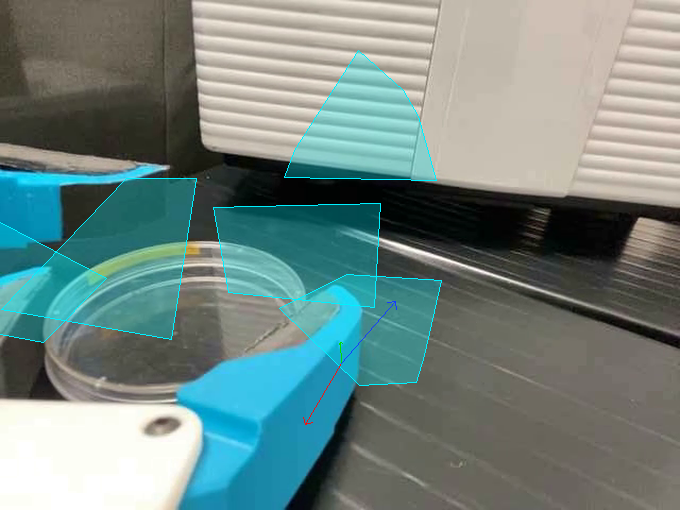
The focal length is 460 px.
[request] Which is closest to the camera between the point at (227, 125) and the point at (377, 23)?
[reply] Between the point at (227, 125) and the point at (377, 23), the lens is nearest to the point at (377, 23).
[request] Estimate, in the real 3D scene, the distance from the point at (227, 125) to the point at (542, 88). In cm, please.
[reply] The direct distance between the point at (227, 125) and the point at (542, 88) works out to 16.2 cm.
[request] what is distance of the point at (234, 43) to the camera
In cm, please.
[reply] The image puts the point at (234, 43) at a depth of 23.2 cm.
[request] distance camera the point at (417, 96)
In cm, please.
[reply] The point at (417, 96) appears at a camera distance of 23.3 cm.
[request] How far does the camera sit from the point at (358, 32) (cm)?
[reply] In this image, the depth of the point at (358, 32) is roughly 22.1 cm.
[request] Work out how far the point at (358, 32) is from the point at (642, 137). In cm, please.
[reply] The point at (358, 32) and the point at (642, 137) sit about 14.9 cm from each other.
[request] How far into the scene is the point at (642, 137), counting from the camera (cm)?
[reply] The point at (642, 137) appears at a camera distance of 23.2 cm.
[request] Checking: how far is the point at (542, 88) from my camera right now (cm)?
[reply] The point at (542, 88) lies at roughly 22.3 cm from the camera.
